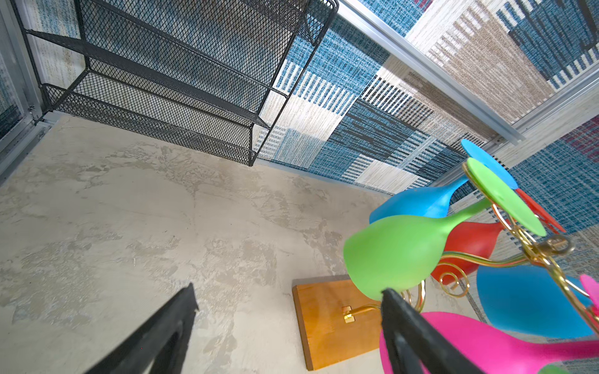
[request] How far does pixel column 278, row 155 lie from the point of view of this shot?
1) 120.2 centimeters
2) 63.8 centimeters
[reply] 2
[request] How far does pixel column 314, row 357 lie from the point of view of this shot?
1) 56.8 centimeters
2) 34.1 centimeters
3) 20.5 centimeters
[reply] 2
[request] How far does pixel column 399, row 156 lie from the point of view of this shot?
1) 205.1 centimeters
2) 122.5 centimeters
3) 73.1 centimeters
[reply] 3
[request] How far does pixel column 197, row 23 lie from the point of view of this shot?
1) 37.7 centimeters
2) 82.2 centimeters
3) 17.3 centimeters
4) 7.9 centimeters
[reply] 1
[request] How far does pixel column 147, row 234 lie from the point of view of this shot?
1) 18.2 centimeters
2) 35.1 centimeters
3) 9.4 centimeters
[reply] 2
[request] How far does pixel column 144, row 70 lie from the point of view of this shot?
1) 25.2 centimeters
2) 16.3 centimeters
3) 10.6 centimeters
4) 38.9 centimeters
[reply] 4
